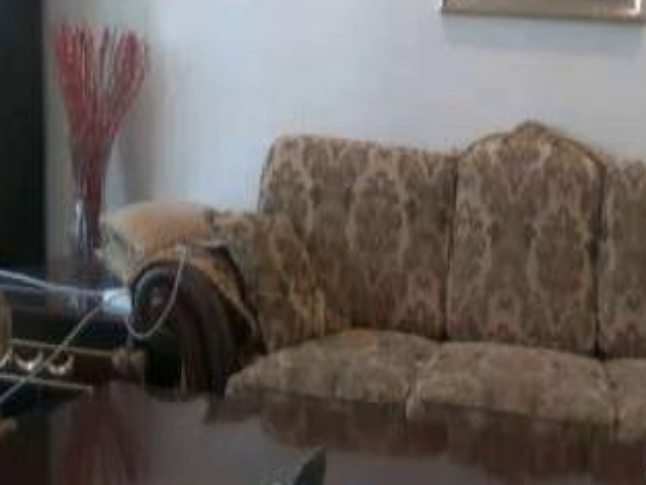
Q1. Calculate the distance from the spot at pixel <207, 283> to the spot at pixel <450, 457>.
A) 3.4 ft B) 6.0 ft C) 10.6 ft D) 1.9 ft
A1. A

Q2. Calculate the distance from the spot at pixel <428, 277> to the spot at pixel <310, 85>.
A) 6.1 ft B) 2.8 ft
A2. B

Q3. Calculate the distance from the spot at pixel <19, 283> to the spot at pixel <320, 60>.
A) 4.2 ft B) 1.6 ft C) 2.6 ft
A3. A

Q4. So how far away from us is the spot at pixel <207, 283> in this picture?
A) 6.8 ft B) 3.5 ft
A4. A

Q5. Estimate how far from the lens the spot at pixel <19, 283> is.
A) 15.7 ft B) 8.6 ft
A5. B

